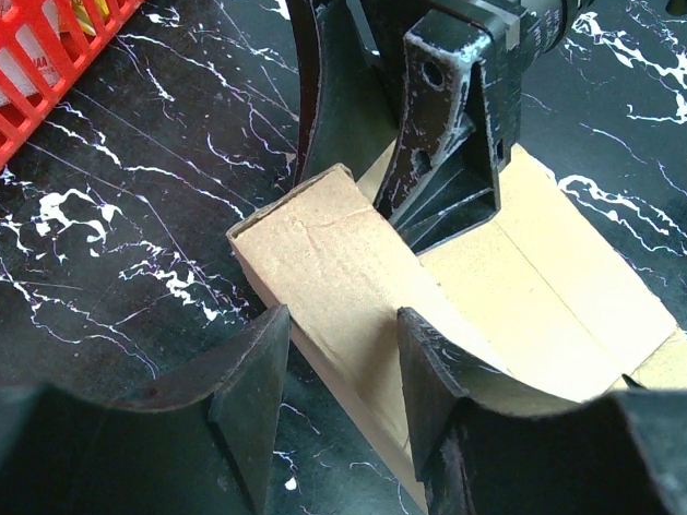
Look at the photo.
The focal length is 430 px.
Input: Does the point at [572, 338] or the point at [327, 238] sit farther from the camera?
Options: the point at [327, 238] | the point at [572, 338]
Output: the point at [572, 338]
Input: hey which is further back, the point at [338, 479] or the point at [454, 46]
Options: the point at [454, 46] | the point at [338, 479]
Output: the point at [338, 479]
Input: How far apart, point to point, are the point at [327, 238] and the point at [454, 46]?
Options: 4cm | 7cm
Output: 7cm
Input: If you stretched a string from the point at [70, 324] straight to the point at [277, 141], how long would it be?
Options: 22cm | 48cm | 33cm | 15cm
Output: 15cm
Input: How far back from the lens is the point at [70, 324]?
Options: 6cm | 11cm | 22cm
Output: 22cm
